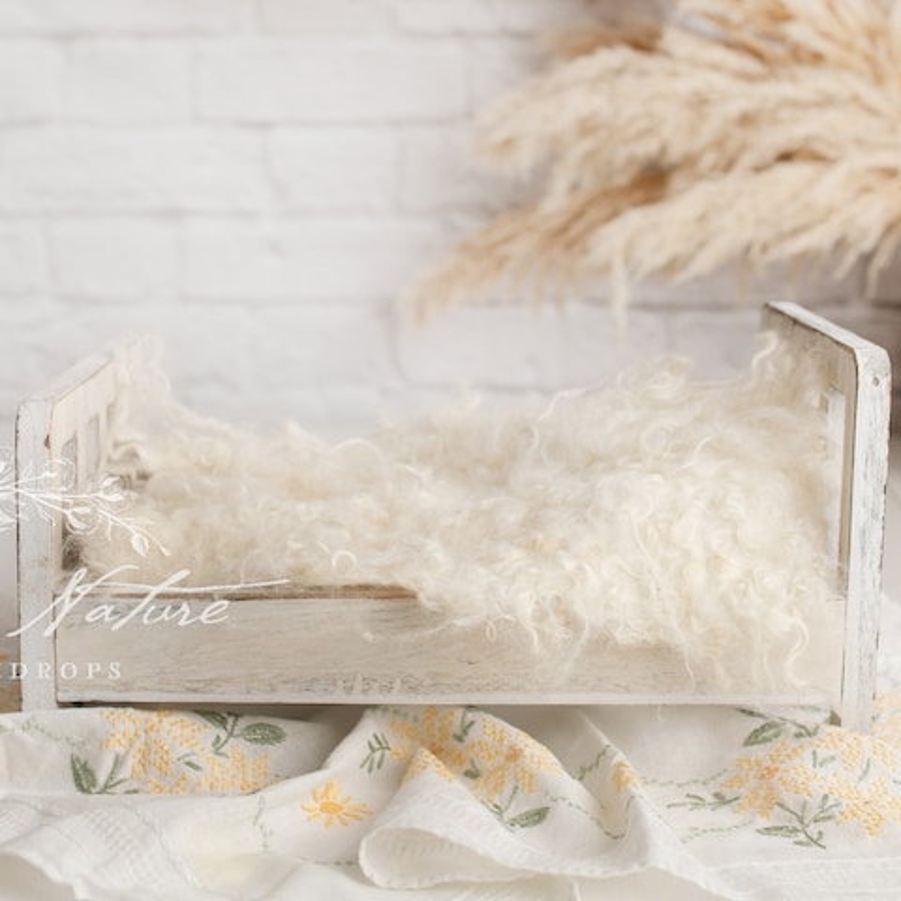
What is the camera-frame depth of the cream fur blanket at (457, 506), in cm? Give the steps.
Opposite edges: (80, 539), (834, 539)
Physical size parallel to the image plane: about 35.8 cm
Apparent size = 834 - 80 = 754 px
Focal length: about 1400 px
Depth = focal length * physical size / apparent size = 1400 * 35.8 / 754 = 66.5 cm
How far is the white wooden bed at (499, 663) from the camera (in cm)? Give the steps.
Opposite edges: (16, 494), (883, 516)
Physical size parallel to the image plane: about 39.4 cm
Apparent size = sqrt((883 - 16)^2 + (516 - 494)^2) = 867 px
Depth = focal length * physical size / apparent size = 1400 * 39.4 / 867 = 63.6 cm
